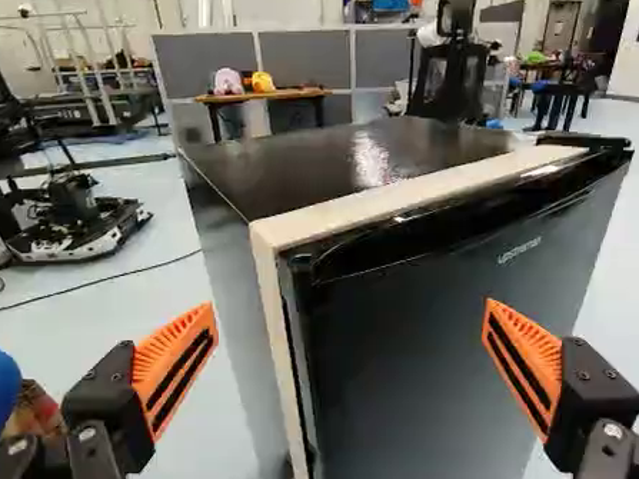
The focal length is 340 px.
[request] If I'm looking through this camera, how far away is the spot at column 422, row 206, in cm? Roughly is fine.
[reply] 27 centimeters
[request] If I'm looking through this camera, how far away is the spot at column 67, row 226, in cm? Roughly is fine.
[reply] 189 centimeters
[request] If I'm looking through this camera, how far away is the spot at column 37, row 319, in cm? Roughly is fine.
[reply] 148 centimeters
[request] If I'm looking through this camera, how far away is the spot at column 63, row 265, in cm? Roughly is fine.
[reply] 188 centimeters
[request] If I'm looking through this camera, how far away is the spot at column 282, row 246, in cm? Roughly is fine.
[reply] 23 centimeters
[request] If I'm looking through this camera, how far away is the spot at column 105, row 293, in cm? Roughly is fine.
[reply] 160 centimeters
